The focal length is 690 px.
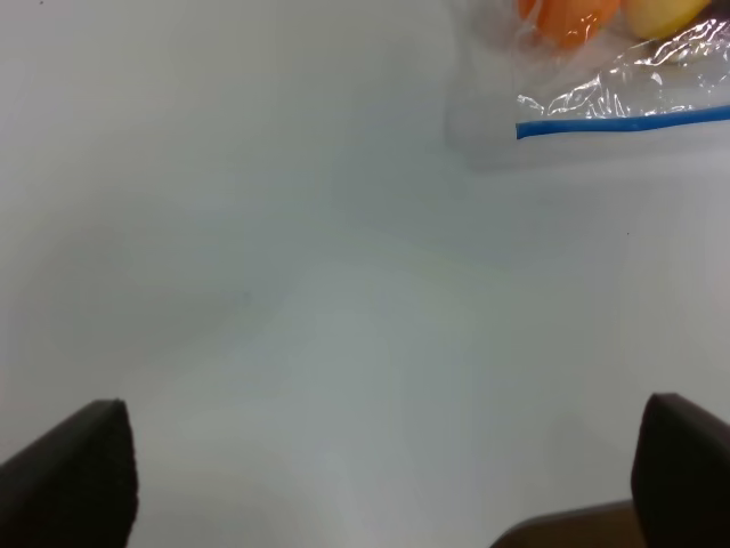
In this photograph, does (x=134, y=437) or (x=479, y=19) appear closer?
(x=134, y=437)

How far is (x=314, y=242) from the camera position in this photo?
42.7 centimetres

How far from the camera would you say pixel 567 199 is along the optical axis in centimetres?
44.4

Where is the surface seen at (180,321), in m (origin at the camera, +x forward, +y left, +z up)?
(0.400, 0.110, -0.025)

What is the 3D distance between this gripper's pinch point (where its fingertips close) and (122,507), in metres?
0.046

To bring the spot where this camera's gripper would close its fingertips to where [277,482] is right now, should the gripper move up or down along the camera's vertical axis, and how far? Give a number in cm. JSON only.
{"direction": "down", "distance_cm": 7.3}

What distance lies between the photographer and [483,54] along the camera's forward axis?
505mm

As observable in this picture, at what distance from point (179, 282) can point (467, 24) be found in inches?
11.40

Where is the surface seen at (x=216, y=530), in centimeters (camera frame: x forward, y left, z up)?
(33.6, 7.5, -12.1)

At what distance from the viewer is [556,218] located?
17.19 inches

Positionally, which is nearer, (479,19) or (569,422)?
(569,422)

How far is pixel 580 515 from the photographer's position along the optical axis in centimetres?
34.5

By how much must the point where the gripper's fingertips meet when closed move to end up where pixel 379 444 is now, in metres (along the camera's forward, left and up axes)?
(0.239, -0.001, -0.057)

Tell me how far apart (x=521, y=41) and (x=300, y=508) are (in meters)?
0.364

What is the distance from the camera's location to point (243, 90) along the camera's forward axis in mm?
484

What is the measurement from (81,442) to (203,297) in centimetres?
31.0

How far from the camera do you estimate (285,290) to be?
1.349 ft

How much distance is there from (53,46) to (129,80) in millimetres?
70

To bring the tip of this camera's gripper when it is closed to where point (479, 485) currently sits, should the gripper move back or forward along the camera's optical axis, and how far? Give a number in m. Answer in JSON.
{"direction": "forward", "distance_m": 0.228}

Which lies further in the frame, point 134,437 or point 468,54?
point 468,54

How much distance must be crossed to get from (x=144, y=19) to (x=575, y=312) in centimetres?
37.5

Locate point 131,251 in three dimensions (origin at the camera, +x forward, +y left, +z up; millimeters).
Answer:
(422, 145, 16)

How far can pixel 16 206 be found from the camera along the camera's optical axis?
43.6cm

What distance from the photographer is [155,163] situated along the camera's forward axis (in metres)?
0.453

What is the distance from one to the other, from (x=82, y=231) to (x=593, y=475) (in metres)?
0.326
